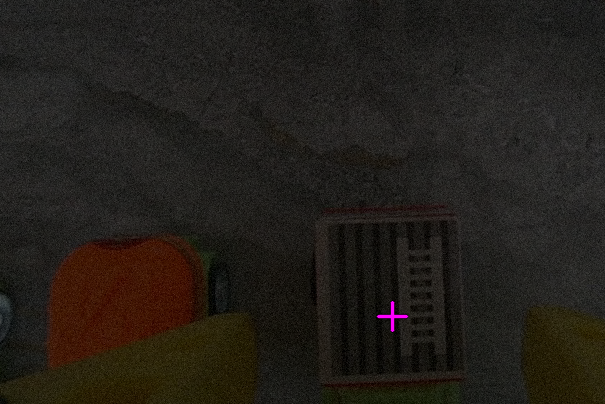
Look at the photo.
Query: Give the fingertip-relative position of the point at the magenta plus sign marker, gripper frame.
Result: 0 millimeters to the right, 1 millimeter up, 4 millimeters forward
